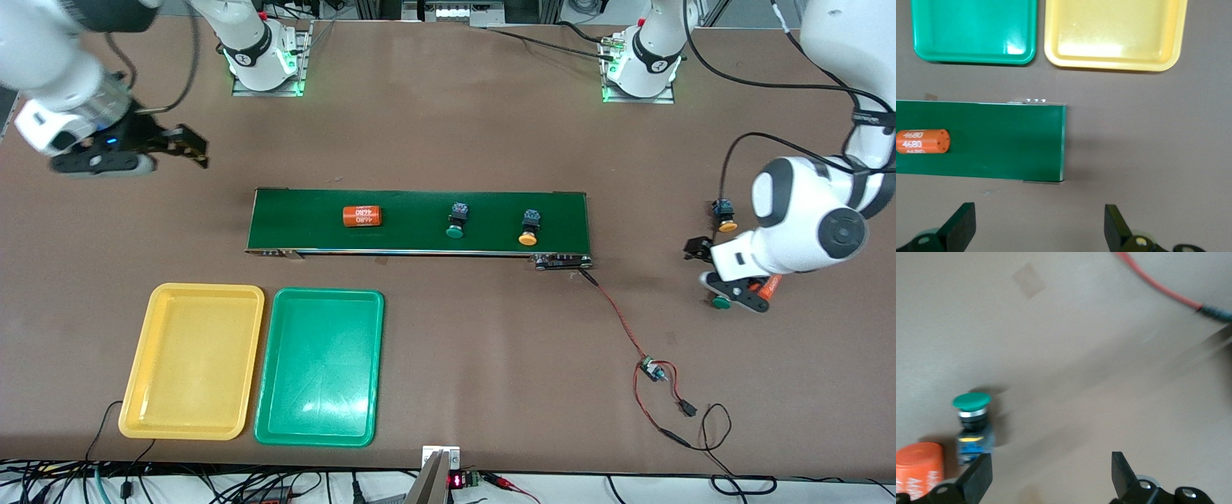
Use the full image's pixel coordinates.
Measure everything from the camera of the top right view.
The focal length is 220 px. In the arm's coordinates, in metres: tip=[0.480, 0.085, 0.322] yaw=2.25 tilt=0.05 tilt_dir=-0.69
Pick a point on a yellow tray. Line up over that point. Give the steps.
Yellow tray: at (1116, 29)
Where the gripper would land: (1056, 143)
Gap right in the image: about 0.122 m
Gap up in the image: about 0.226 m
Image right, in the arm's axes = (cos(yaw), sin(yaw)) = (cos(2.25), sin(2.25)) = (-0.628, 0.778)
Image up, in the arm's axes = (-sin(yaw), cos(yaw)) = (-0.778, -0.628)
Move = gap right * image right + gap up * image up = 0.122 * (-0.628, 0.778) + 0.226 * (-0.778, -0.628) = (-0.252, -0.047) m
Target = tip + move = (0.480, 0.085) + (-0.252, -0.047) = (0.228, 0.038) m
Distance to move = sqrt((-0.252)^2 + (-0.047)^2) = 0.256 m
Lined up before moving (within 0.02 m)? 0.256 >= 0.02, so no
